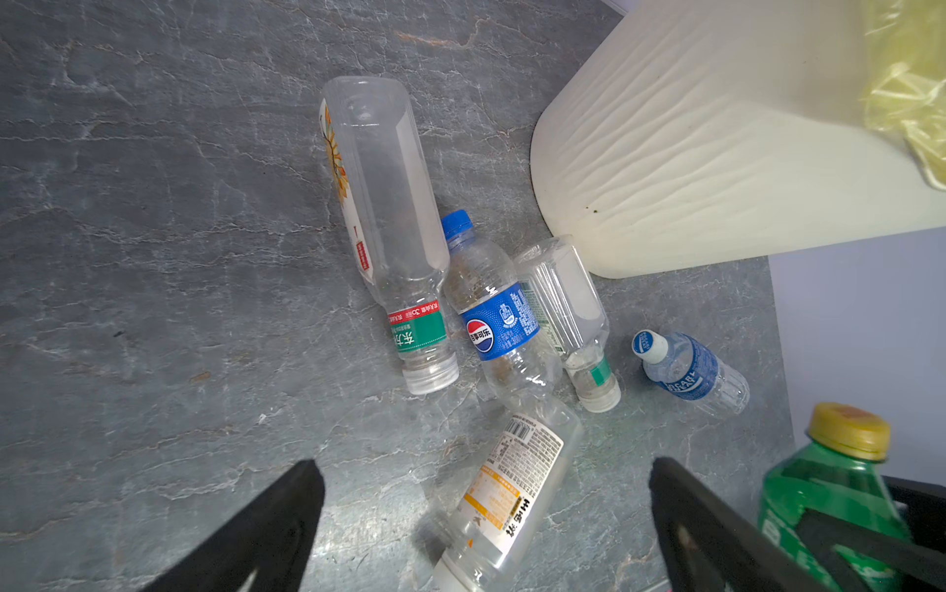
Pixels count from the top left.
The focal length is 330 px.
(1) If the arm adds an item to the right end of the row formed by the tall bottle @ 369,130 and the blue-labelled bottle @ 685,368, which one does it go next to, the tall bottle @ 369,130 or the blue-labelled bottle @ 685,368?
Solution: the blue-labelled bottle
(2) From the wrist camera's view, which side of the tall bottle @ 369,130 faces away from the gripper: left or right?
Solution: left
(3) Suppose you list the objects from nearest to farthest relative to the camera. Is the tall bottle @ 369,130 listed earlier than the blue-labelled bottle @ 685,368?
Solution: yes
(4) If the green bottle @ 829,479 is the target, is a rightward correction in the camera view the wrong move?
Solution: no
(5) After a horizontal flip (left swapped with right), which half of the image would the green bottle @ 829,479 be in, left or right?
Solution: left
(6) To move the blue-labelled bottle @ 685,368 toward the middle of the image, do I slide it left or right?
Solution: left
